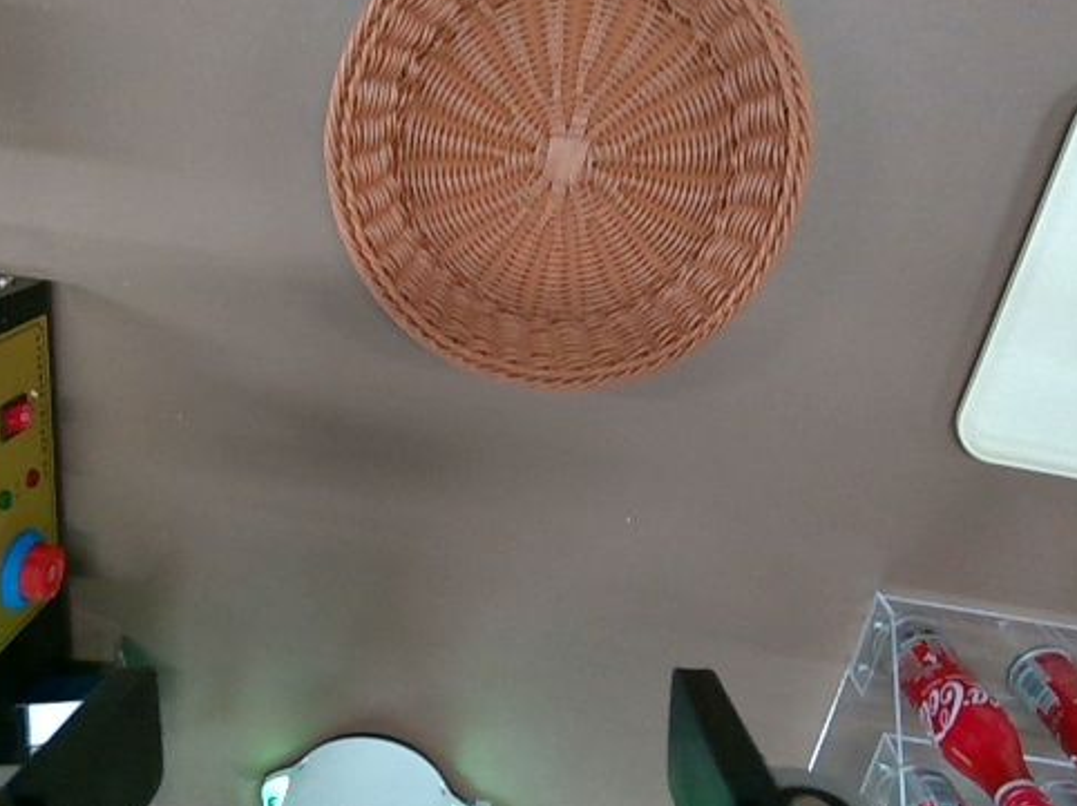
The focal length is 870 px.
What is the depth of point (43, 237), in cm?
61.5
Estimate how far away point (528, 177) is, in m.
0.570
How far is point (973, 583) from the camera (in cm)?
66.6
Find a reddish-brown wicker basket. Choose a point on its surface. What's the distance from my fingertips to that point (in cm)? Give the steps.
Where the fingertips would meet: at (422, 682), depth ≈ 16.3 cm
Reddish-brown wicker basket: at (573, 126), depth ≈ 55.9 cm
Forward = object depth - fingertip depth = 55.9 - 16.3 = 39.6 cm
Right of the fingertips ≈ 6.8 cm
Down from the fingertips ≈ -23.2 cm
Straight-line distance = √(forward² + right² + down²) = √(39.6² + 6.8² + (-23.2)²) = 46.4 cm
